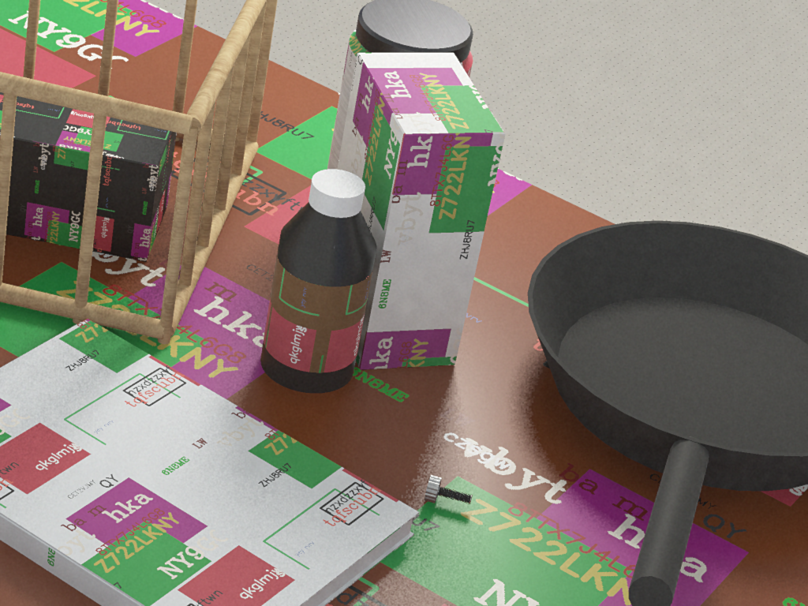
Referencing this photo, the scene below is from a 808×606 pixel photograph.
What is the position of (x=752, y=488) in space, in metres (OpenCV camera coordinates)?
(0.199, 0.106, 1.302)

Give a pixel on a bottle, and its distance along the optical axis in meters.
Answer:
(320, 288), 1.272 meters

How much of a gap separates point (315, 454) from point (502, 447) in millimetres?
121

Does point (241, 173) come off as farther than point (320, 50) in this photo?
No

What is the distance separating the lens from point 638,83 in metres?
3.192

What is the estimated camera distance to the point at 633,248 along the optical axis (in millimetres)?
1443

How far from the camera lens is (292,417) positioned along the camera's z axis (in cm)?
129.1

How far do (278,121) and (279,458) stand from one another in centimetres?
39.6

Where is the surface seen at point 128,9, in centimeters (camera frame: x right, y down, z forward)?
(-20.2, -21.5, 166.5)

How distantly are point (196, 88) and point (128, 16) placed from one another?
0.108 metres

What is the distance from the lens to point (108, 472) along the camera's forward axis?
47.17 inches

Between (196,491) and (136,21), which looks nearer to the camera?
(196,491)

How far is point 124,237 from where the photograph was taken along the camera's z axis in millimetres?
1387

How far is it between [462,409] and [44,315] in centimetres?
25.1

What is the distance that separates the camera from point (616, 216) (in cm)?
287.8

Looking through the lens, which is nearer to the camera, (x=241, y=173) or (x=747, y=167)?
(x=241, y=173)

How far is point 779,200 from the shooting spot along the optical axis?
2.981 metres

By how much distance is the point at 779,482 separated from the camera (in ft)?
4.257

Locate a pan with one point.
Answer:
[681,364]
